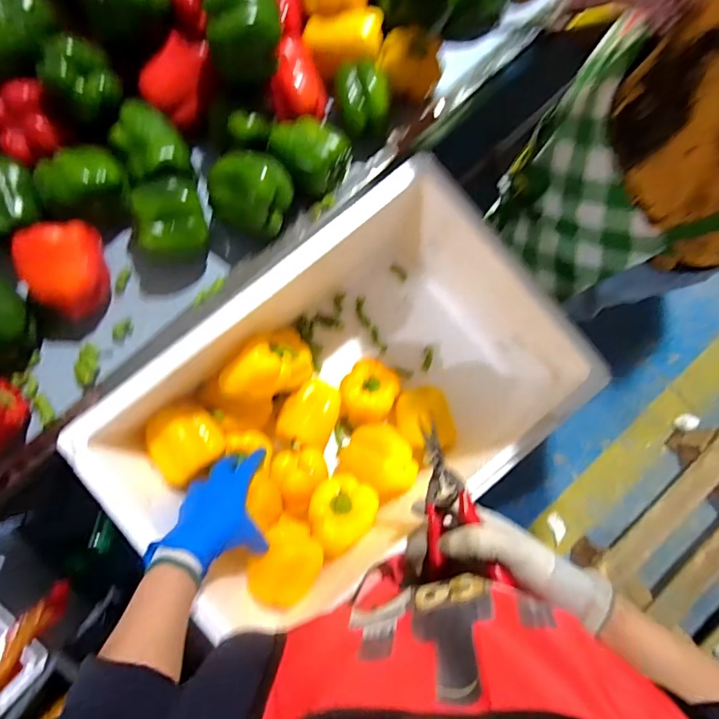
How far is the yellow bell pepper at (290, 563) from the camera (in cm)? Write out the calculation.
Endpoints: (307, 525), (257, 603)
Real size ~ 12.3 cm
Size in the image = sqrt((307 - 257)**2 + (603 - 525)**2) = 93 px
Focal length ~ 450 px
Depth = focal length * real size / size in the image = 450 * 12.3 / 93 = 59.5 cm
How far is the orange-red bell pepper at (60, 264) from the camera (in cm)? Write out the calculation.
Endpoints: (72, 220), (73, 320)
Real size ~ 11.6 cm
Size in the image = sqrt((73 - 72)**2 + (320 - 220)**2) = 100 px
Depth = focal length * real size / size in the image = 450 * 11.6 / 100 = 52.2 cm
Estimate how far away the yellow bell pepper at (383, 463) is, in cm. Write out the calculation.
Endpoints: (351, 436), (413, 484)
Real size ~ 11.5 cm
Size in the image = sqrt((413 - 351)**2 + (484 - 436)**2) = 78 px
Depth = focal length * real size / size in the image = 450 * 11.5 / 78 = 66.3 cm
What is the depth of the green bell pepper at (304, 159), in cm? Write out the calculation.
Endpoints: (267, 150), (352, 150)
Real size ~ 10.3 cm
Size in the image = 352 - 267 = 85 px
Depth = focal length * real size / size in the image = 450 * 10.3 / 85 = 54.5 cm
